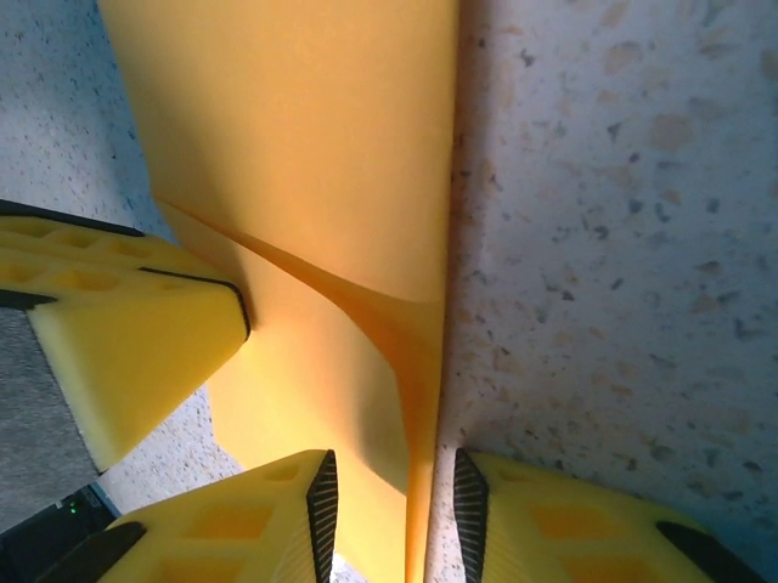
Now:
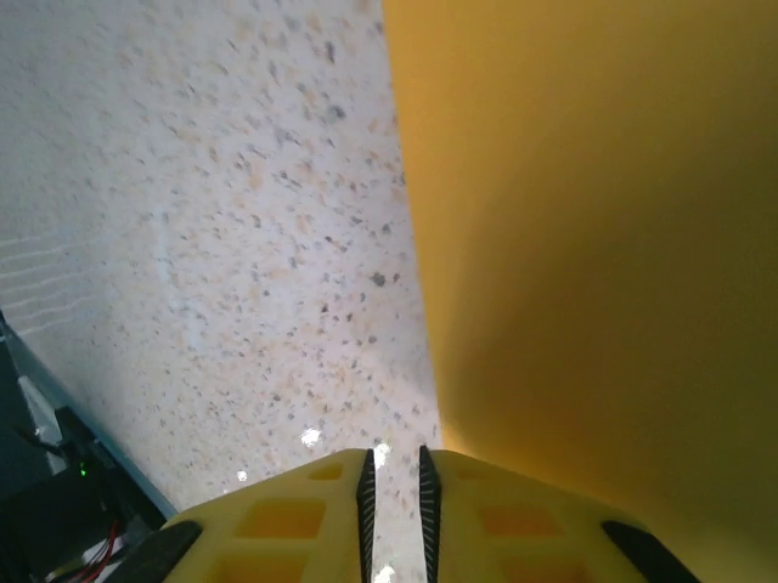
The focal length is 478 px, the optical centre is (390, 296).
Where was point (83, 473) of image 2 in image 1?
[73, 511]
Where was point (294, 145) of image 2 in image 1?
hidden
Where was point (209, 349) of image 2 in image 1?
hidden
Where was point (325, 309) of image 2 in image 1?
[198, 412]
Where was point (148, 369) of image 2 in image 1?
hidden
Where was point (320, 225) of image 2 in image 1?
hidden
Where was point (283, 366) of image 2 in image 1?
[185, 444]
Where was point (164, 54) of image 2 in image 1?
hidden
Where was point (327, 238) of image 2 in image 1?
hidden
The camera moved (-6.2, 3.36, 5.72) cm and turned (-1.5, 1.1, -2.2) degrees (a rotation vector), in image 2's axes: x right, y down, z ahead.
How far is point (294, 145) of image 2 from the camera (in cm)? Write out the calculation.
Same point in image 1: hidden, so can't triangulate
Estimated depth ≈ 11.3 cm
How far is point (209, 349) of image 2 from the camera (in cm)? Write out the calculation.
Same point in image 1: hidden, so can't triangulate
Estimated depth ≈ 18.1 cm
